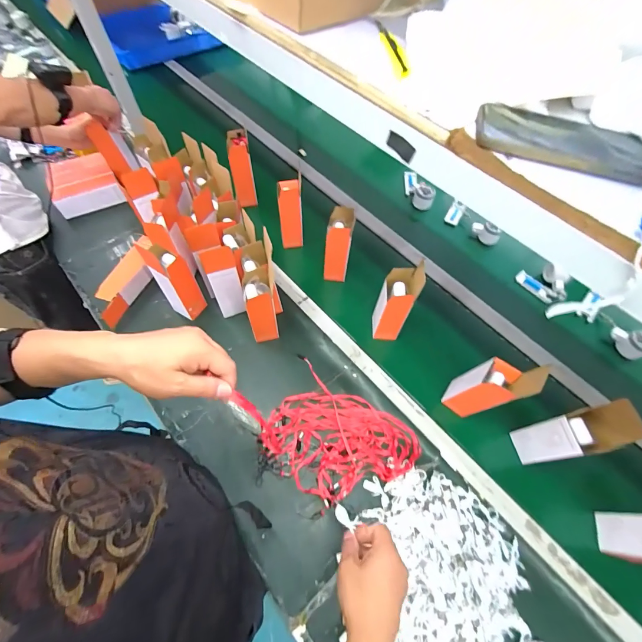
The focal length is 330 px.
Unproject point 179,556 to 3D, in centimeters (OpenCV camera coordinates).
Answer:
(-12.9, 21.6, 30.1)

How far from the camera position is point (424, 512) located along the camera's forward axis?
0.617 meters

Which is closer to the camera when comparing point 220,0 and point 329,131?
point 220,0

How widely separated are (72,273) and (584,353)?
1377 mm

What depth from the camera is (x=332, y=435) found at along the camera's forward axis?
70.4 centimetres

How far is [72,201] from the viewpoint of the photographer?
37.89 inches

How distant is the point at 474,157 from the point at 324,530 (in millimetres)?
650

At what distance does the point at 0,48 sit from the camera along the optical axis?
141.6 cm

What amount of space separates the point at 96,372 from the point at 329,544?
522mm

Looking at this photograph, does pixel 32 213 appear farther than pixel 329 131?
No

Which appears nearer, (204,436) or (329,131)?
(204,436)

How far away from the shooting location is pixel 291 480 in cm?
65.8

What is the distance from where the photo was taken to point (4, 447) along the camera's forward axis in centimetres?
25.2

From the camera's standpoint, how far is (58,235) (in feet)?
3.147

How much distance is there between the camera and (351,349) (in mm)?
812

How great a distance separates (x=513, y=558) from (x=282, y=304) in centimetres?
71.6

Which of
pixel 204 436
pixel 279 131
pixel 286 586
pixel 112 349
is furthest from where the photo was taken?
pixel 279 131

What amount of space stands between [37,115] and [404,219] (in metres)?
0.983

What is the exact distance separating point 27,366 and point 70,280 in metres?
0.666

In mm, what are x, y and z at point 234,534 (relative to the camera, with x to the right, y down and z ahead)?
(-113, 279, 430)

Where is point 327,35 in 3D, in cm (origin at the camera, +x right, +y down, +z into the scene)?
(0.9, -38.0, 43.5)

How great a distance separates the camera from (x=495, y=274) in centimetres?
99.9

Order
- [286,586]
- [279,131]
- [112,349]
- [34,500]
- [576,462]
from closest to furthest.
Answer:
[34,500] → [112,349] → [286,586] → [576,462] → [279,131]
